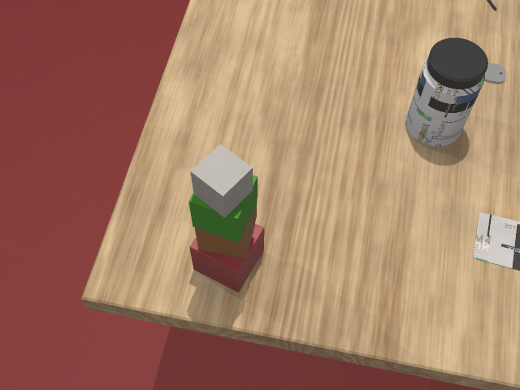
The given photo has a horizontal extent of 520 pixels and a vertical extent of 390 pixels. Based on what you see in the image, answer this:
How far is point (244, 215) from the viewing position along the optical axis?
544 mm

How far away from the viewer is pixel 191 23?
811mm

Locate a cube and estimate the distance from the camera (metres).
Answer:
(222,180), 0.499 metres

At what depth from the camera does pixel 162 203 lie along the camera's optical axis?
68.4cm

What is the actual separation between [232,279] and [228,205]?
121 mm

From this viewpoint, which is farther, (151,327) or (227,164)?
(151,327)

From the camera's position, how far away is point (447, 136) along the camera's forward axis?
27.53 inches

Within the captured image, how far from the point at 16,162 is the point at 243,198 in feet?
3.88

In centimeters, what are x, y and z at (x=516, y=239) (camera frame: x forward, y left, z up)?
(66.5, -25.5, -4.4)

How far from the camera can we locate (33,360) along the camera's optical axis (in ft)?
4.36

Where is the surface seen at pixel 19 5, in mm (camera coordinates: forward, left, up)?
(1826, 655, 518)

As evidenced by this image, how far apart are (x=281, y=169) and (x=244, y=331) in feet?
0.59

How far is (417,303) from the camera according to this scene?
631mm

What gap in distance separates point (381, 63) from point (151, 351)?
81.2cm

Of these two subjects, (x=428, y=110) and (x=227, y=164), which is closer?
(x=227, y=164)

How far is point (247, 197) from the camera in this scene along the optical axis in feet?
1.74

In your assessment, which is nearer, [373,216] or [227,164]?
[227,164]

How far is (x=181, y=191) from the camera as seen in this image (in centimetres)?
69.1
